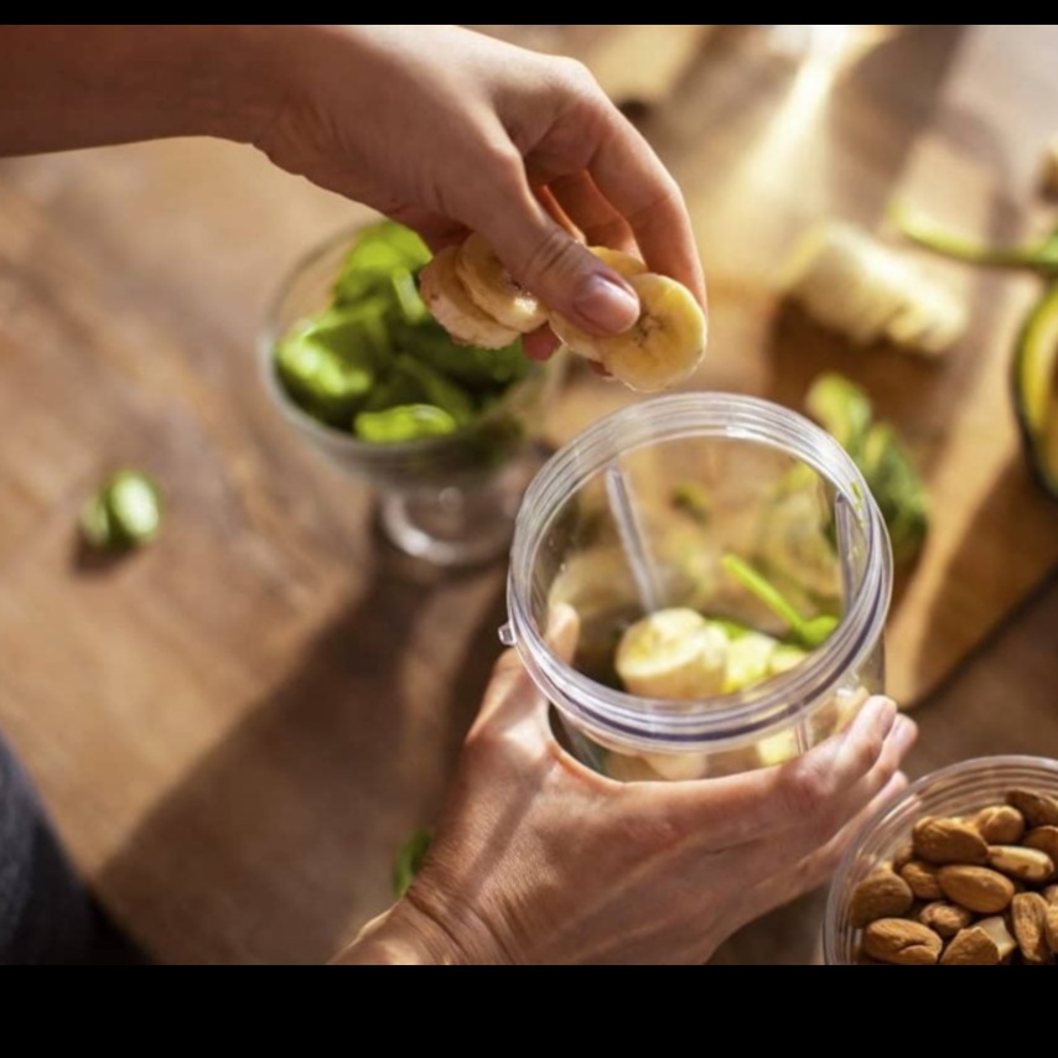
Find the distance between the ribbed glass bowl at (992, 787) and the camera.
Approximately 27.9 inches.
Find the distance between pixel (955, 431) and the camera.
Approximately 32.9 inches.
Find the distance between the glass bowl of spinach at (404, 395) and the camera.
Approximately 31.4 inches.
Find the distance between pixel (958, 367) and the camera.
Approximately 33.5 inches.
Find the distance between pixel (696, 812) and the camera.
Approximately 26.4 inches.
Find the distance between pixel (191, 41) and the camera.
Approximately 24.4 inches.
